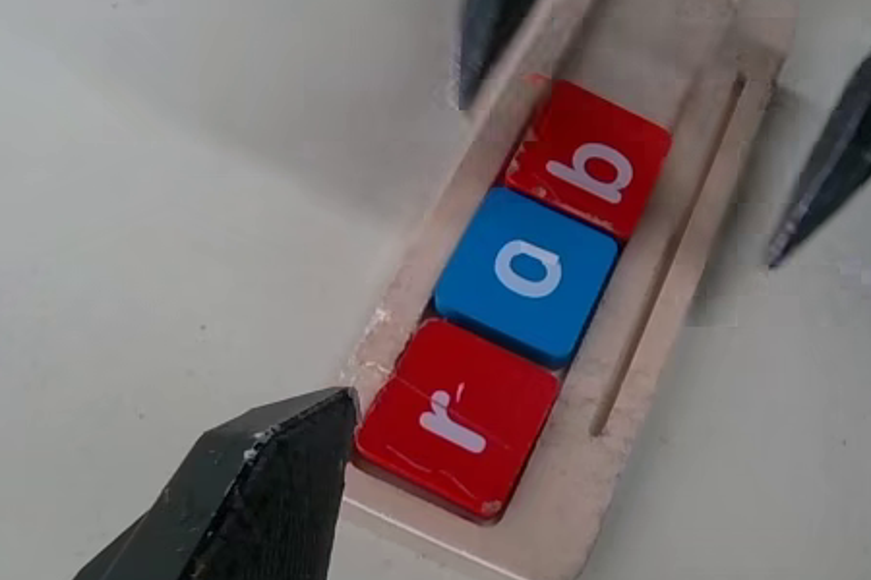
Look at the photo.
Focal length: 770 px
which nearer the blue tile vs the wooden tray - the blue tile
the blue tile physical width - 3 centimetres
